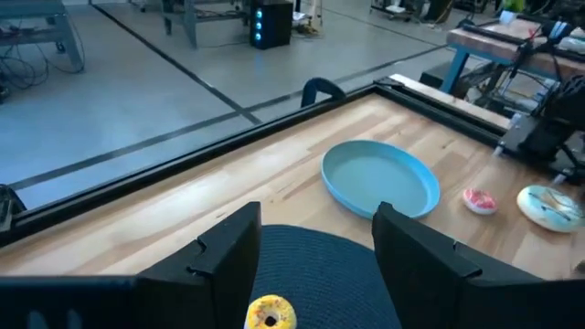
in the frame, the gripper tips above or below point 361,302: above
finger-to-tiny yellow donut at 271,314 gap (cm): 22.5
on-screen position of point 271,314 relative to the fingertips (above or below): below
